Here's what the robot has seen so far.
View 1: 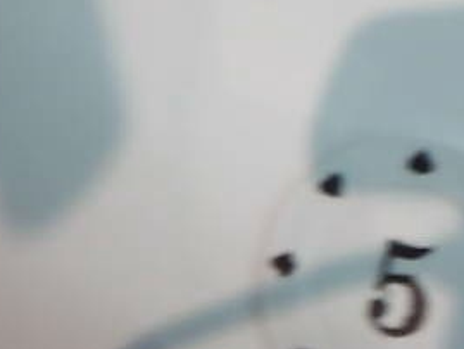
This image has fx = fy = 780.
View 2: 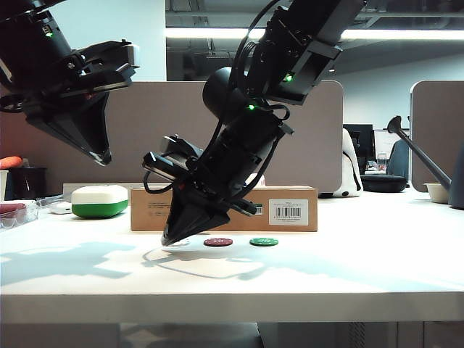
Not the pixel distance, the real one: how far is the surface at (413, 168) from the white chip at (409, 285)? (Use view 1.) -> 1.5 centimeters
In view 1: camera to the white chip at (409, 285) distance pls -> 10.4 centimeters
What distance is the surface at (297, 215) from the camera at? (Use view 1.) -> 11.2 centimeters
